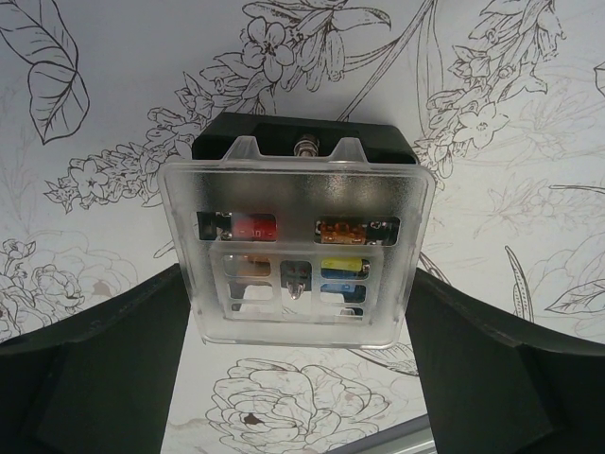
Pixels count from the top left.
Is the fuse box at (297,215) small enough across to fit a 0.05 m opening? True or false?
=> false
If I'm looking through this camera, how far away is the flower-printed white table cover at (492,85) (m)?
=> 0.152 m
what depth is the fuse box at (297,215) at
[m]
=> 0.117 m
